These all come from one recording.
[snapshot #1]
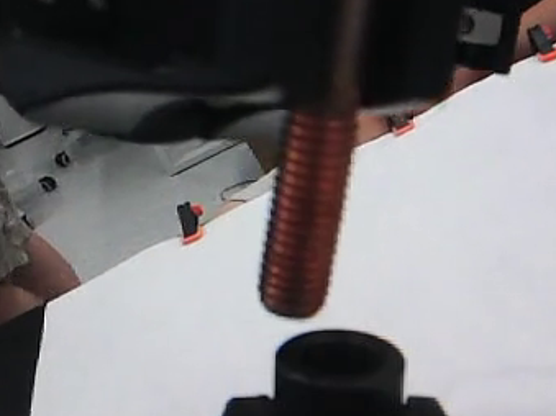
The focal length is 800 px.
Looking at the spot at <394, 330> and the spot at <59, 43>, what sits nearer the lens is the spot at <59, 43>.
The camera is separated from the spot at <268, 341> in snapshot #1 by 49.0 centimeters.
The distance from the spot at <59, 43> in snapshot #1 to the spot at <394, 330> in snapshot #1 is 34.9 centimeters.
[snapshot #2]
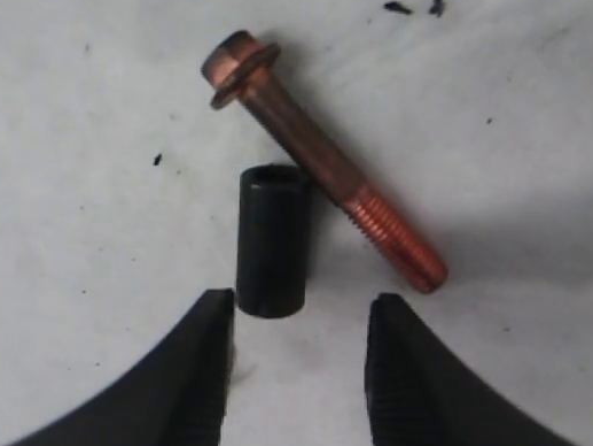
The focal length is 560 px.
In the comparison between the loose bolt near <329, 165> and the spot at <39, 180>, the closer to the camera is the loose bolt near <329, 165>.
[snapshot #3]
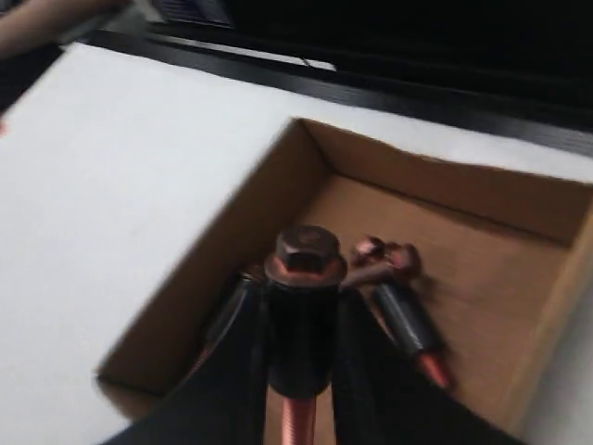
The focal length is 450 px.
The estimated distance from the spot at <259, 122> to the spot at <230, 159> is 3.6 centimeters.
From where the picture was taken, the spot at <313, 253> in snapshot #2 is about 14.8 centimeters away.
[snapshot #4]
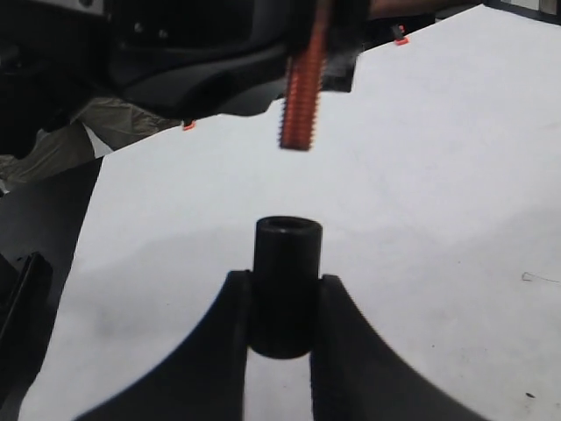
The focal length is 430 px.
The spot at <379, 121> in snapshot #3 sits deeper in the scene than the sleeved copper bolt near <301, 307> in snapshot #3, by 18.5 centimeters.
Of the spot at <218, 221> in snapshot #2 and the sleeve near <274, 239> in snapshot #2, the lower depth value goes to the sleeve near <274, 239> in snapshot #2.
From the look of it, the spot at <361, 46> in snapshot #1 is 10.1 centimeters from the camera.
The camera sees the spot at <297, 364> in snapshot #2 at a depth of 16.2 centimeters.
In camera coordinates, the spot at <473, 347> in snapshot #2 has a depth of 14.2 centimeters.
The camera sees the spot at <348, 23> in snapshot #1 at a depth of 10.0 centimeters.
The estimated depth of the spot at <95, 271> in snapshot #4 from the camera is 41.9 centimeters.
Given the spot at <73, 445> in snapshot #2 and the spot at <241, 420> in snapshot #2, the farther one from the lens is the spot at <241, 420> in snapshot #2.
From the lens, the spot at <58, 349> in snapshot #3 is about 29.6 centimeters away.
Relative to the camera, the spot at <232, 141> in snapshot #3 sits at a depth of 34.7 centimeters.
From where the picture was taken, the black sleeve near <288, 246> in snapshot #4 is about 10.9 centimeters away.
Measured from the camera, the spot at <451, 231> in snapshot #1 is 50.3 centimeters away.
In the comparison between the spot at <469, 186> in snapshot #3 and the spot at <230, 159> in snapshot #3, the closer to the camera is the spot at <469, 186> in snapshot #3.
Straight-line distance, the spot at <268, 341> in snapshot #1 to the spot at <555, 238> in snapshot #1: 18.1 centimeters.
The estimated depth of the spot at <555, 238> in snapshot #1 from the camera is 44.9 centimeters.
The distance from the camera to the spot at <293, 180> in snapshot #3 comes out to 26.6 centimeters.
